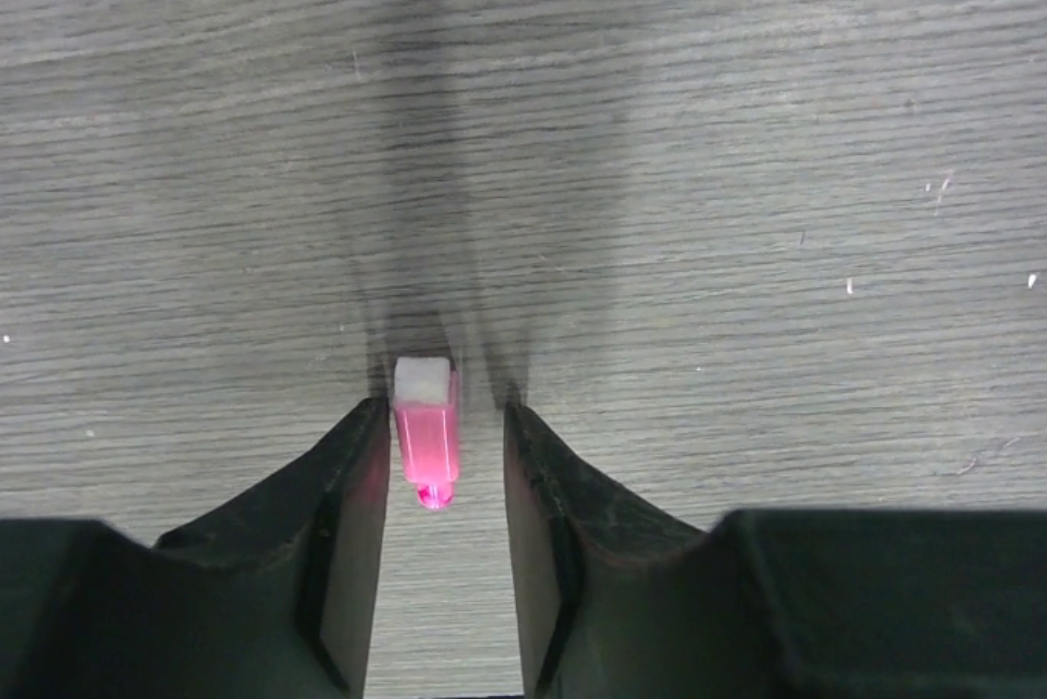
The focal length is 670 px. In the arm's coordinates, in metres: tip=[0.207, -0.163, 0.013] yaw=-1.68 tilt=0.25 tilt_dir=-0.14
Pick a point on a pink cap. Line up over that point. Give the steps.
Pink cap: at (424, 421)
Going straight down, the gripper lands at: (443, 413)
Gap right in the picture ≈ -0.004 m
Gap up in the picture ≈ 0.004 m
Picture right, in the arm's axes = (cos(yaw), sin(yaw)) = (cos(-1.68), sin(-1.68)) = (-0.109, -0.994)
Picture up, in the arm's axes = (-sin(yaw), cos(yaw)) = (0.994, -0.109)
Move = gap right * picture right + gap up * picture up = -0.004 * (-0.109, -0.994) + 0.004 * (0.994, -0.109) = (0.004, 0.004) m
New position = tip + move = (0.207, -0.163) + (0.004, 0.004) = (0.211, -0.159) m
Length of the move = sqrt(0.004^2 + 0.004^2) = 0.006 m
Lined up before moving (within 0.02 m)? 0.006 < 0.02, so yes
